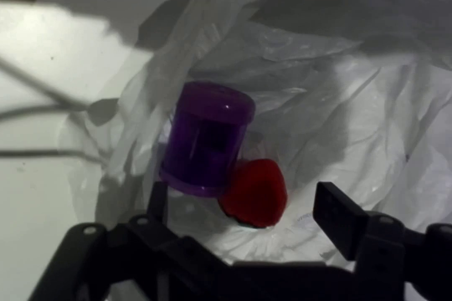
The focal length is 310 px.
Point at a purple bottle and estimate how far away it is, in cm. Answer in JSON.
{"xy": [214, 113], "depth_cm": 15.9}
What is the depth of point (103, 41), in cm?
17.3
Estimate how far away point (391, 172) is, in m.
0.251
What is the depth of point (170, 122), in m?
0.180
